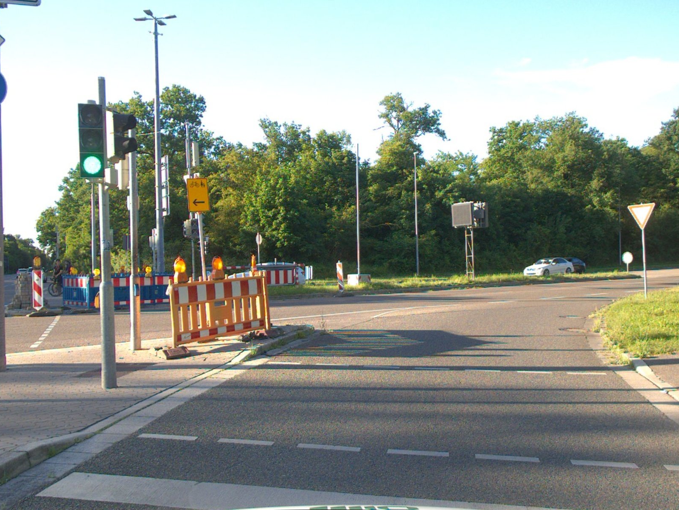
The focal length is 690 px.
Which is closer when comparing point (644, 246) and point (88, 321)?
point (88, 321)

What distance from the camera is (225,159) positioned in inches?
2468

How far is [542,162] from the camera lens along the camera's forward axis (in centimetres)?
7583

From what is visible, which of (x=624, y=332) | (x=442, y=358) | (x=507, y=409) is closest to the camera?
(x=507, y=409)

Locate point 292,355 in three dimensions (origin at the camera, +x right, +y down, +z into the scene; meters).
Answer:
(-0.73, 1.47, 10.52)

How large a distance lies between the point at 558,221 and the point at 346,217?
25.3 m

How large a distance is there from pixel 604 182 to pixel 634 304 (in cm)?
6101

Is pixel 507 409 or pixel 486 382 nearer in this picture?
pixel 507 409

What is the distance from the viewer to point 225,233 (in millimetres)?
60061

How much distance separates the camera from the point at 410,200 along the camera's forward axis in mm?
63223

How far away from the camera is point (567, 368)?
950 cm

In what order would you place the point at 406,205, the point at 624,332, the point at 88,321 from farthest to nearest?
the point at 406,205, the point at 88,321, the point at 624,332

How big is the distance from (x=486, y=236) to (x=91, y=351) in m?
61.4

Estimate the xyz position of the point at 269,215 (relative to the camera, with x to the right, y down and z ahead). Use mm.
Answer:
(-5791, -3080, 56218)

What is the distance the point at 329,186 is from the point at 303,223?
36.3 ft

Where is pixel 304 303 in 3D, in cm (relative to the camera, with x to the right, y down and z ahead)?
(-119, 155, 2290)

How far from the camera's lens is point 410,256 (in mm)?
60107

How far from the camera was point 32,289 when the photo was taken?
68.9 feet

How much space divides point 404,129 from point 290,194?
27865 mm

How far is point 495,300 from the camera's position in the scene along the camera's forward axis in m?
23.4

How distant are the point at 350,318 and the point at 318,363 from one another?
22.6 feet

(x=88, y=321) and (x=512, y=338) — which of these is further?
(x=88, y=321)

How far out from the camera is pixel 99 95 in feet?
26.0
